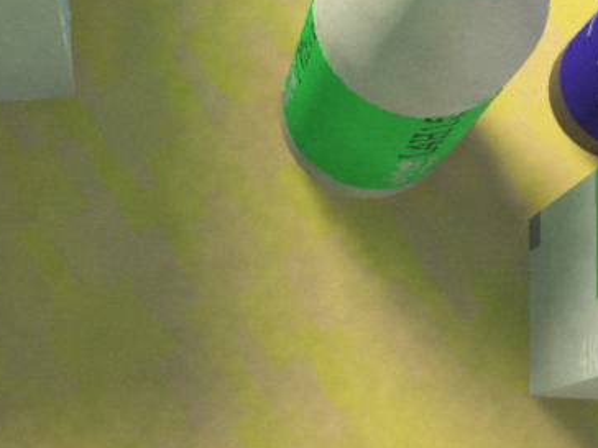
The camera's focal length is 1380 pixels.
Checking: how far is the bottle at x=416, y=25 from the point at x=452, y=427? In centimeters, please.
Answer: 18.5 centimeters.
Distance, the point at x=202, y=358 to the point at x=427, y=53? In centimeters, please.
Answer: 17.0 centimeters.
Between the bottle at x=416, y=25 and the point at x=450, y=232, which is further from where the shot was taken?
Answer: The point at x=450, y=232.
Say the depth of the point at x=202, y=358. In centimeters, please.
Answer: 50.7 centimeters.
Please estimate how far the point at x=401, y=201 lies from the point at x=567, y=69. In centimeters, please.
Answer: 7.6 centimeters.
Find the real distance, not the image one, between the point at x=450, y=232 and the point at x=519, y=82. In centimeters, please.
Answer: 6.5 centimeters.
